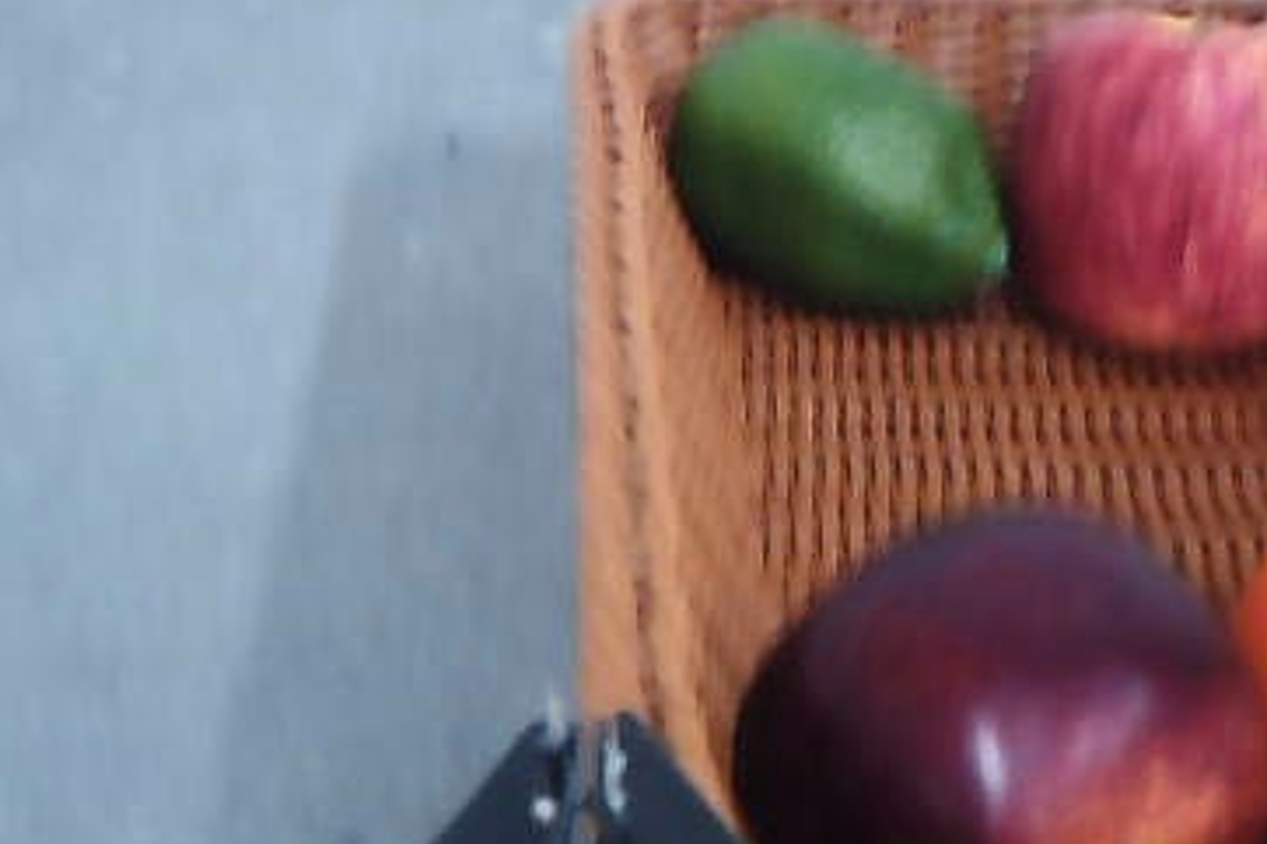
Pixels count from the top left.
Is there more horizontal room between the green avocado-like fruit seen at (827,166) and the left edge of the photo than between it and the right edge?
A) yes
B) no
A) yes
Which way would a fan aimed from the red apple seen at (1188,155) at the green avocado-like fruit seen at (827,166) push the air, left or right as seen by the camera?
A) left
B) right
A) left
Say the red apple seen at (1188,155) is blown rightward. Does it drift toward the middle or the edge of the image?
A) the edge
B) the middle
A) the edge
